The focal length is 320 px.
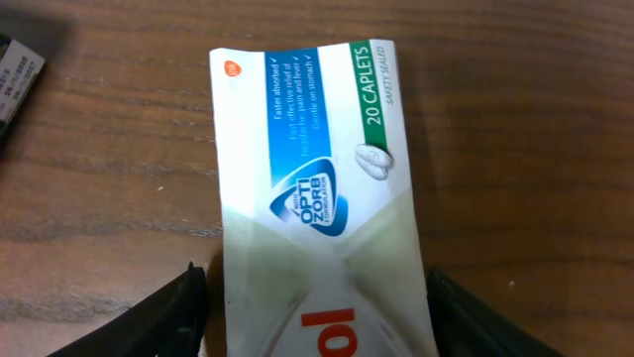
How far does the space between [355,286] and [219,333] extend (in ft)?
0.163

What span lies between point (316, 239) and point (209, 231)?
0.139 ft

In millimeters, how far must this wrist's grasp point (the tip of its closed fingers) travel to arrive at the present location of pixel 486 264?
55

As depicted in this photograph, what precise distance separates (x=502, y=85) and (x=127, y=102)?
13.0 centimetres

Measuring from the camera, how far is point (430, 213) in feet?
0.338

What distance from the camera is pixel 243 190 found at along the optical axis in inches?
3.16

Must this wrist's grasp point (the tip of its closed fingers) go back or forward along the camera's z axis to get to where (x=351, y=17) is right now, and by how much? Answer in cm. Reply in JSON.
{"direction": "forward", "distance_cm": 2.0}

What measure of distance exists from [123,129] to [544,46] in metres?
0.149

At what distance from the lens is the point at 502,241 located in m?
0.101

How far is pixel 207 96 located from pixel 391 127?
64mm

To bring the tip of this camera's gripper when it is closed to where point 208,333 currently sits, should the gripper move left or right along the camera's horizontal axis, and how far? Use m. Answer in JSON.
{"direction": "left", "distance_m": 0.032}

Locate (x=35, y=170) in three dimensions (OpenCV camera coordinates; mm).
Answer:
(-94, -2, 107)

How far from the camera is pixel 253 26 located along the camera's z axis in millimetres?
115

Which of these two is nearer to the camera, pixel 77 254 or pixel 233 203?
pixel 233 203

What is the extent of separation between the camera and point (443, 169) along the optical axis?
10.5cm

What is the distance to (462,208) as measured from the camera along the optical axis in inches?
4.06

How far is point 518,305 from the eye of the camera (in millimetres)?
98

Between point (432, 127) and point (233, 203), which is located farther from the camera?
point (432, 127)

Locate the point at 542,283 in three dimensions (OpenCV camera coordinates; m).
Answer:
(0.071, 0.033, 0.099)

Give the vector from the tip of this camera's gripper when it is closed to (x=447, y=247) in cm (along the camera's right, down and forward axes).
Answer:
(4.2, -1.3, 0.6)

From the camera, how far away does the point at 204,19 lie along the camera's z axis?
0.115 m

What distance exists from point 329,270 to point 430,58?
82 millimetres

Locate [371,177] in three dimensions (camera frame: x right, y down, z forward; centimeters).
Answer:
(1.5, 0.0, 8.1)

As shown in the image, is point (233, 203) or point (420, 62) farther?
point (420, 62)

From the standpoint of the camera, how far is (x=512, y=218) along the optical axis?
103mm
